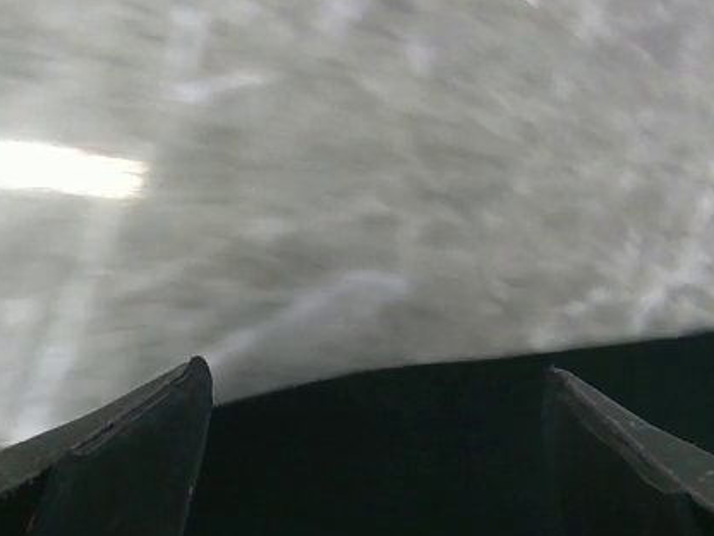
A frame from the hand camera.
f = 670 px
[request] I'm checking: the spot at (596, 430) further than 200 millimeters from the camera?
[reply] no
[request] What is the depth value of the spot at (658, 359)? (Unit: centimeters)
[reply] approximately 24.4 centimeters
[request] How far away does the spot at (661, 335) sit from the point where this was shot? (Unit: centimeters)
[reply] approximately 24.7 centimeters
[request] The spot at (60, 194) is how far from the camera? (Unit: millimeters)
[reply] approximately 193 millimeters
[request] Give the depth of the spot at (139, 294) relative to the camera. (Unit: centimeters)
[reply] approximately 19.9 centimeters
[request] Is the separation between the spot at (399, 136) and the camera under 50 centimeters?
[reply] yes
